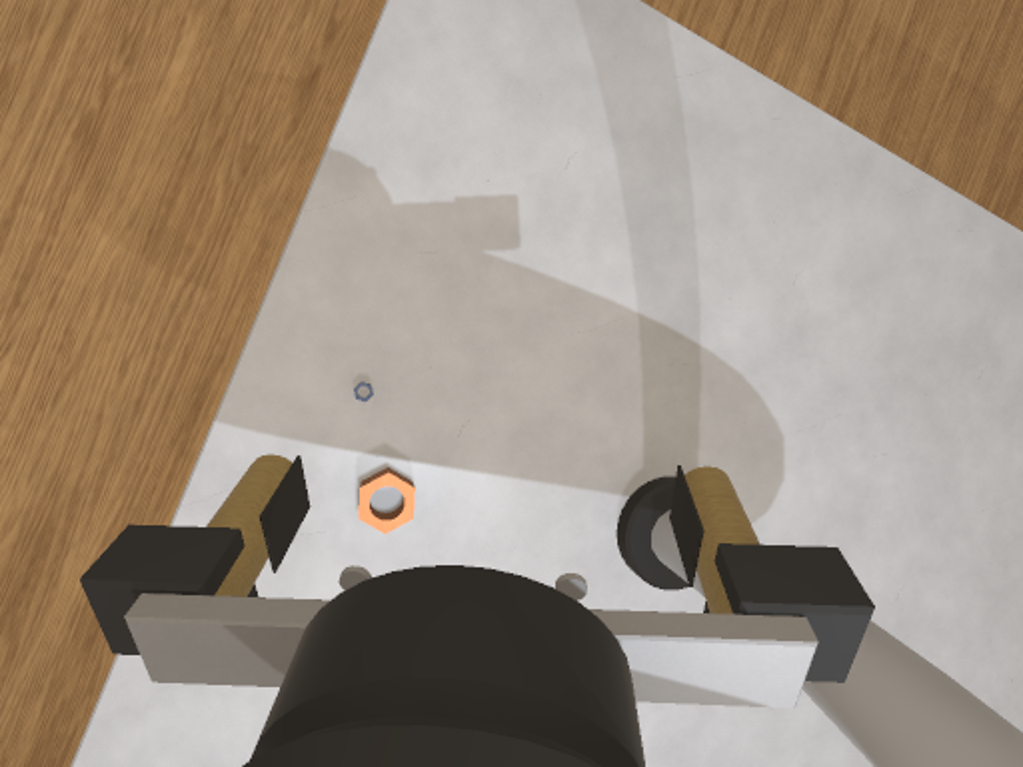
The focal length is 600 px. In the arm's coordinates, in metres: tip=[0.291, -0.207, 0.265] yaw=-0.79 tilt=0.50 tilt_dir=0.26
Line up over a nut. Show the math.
Nut: pixel (390, 518)
Going straight down, the gripper lands at: (410, 392)
Gap right in the image ≈ -0.014 m
Gap up in the image ≈ -0.089 m
Image right, in the arm's axes = (cos(yaw), sin(yaw)) = (cos(-0.79), sin(-0.79)) = (0.704, -0.710)
Image up, in the arm's axes = (-sin(yaw), cos(yaw)) = (0.710, 0.704)
Move = gap right × image right + gap up × image up = -0.014 × (0.704, -0.710) + (-0.089) × (0.710, 0.704) = (-0.073, -0.053) m
Target = tip + move = (0.291, -0.207) + (-0.073, -0.053) = (0.218, -0.260) m
Distance to move = √((-0.073)² + (-0.053)²) = 0.090 m
Lined up to begin with (within 0.02 m)? 0.090 ≥ 0.02, so no
